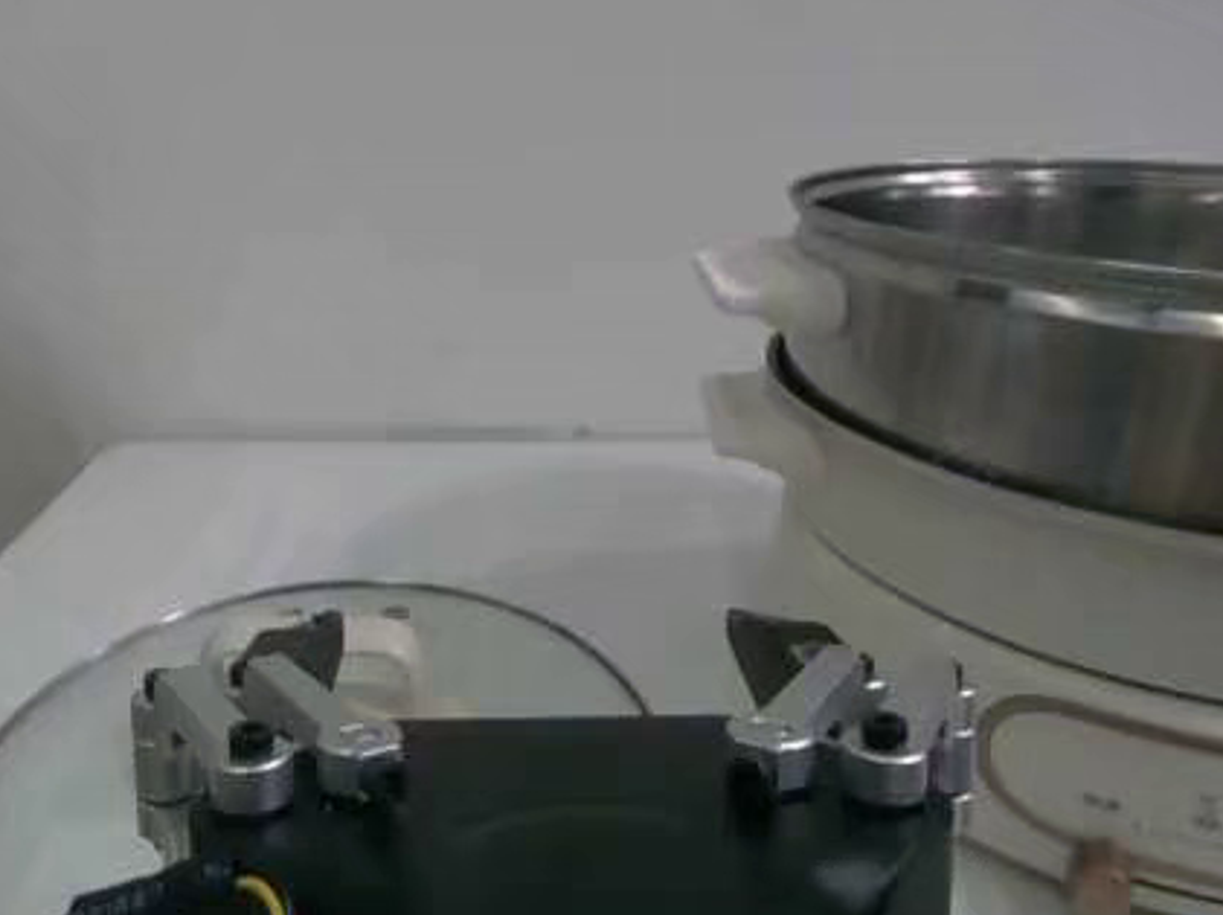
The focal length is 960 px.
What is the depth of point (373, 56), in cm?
63.4
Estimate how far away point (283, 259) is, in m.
0.683
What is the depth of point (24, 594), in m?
0.520
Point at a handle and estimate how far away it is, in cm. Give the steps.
Location: (759, 277)
Opposite edges: (704, 287), (843, 287)
Span in pixels = 843 - 704 = 139 px
Physical span: about 4.9 cm
Distance from the camera = focal length * physical span / span in pixels = 960 * 4.9 / 139 = 33.8 cm
